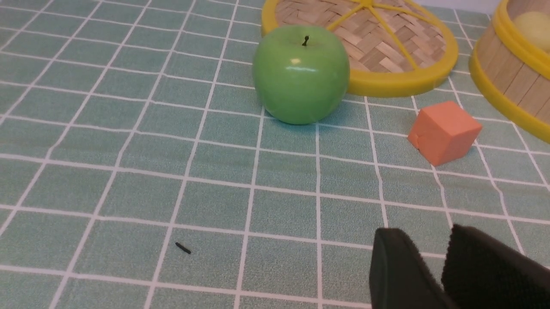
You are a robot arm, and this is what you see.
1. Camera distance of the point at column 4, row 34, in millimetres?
368
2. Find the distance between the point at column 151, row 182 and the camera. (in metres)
0.270
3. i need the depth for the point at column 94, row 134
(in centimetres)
29.4
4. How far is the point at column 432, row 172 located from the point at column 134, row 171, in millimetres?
228
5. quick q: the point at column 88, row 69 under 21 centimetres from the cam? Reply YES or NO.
NO.
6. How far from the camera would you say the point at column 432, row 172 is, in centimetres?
31.1
